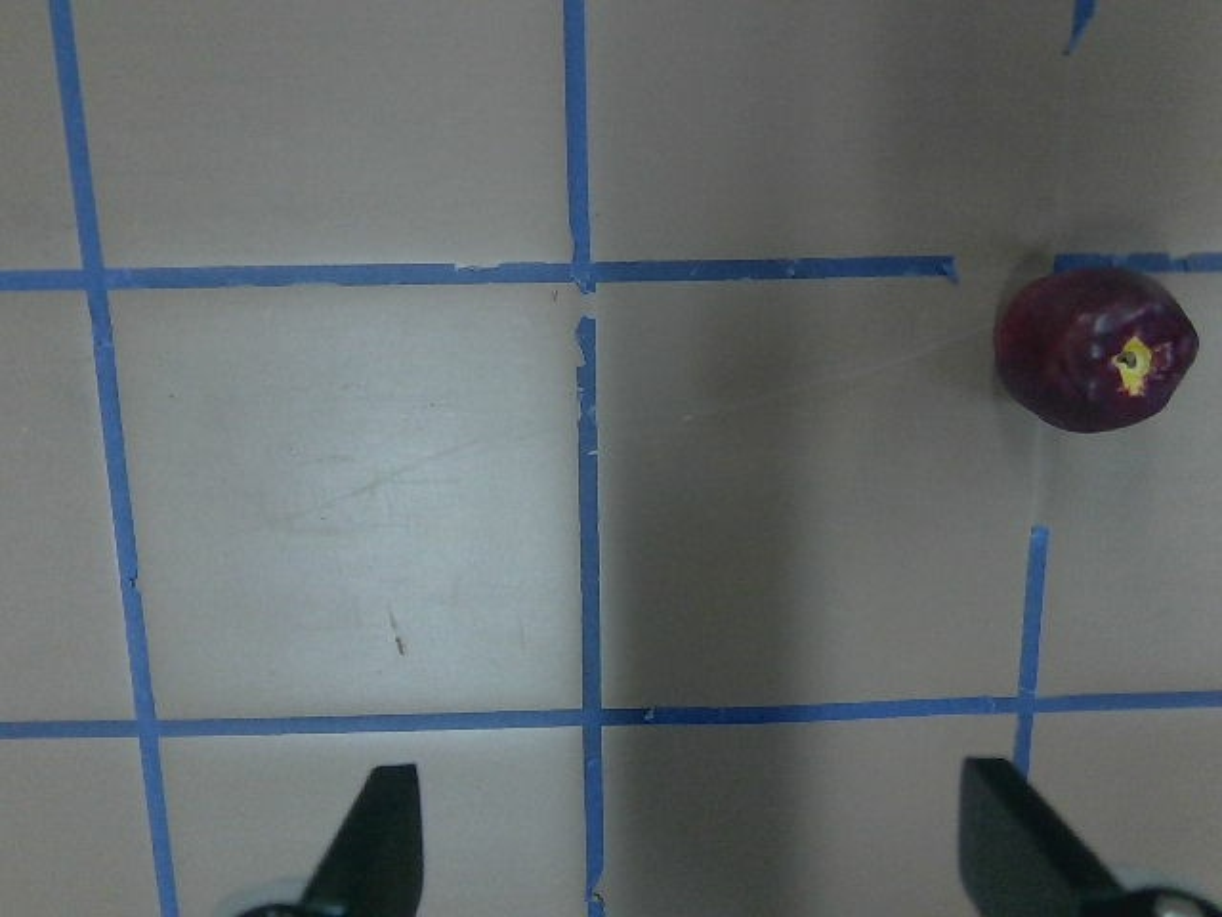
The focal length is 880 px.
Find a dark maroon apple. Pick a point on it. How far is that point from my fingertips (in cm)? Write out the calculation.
Where the fingertips would meet: pixel (684, 779), depth ≈ 16.0 cm
Dark maroon apple: pixel (1093, 342), depth ≈ 38.4 cm
Forward = object depth - fingertip depth = 38.4 - 16.0 = 22.4 cm
Right of the fingertips ≈ 19.5 cm
Down from the fingertips ≈ -10.8 cm
Straight-line distance = √(forward² + right² + down²) = √(22.4² + 19.5² + (-10.8)²) = 31.6 cm
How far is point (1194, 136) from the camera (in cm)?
43.1
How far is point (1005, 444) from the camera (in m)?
0.460
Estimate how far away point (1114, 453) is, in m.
0.463
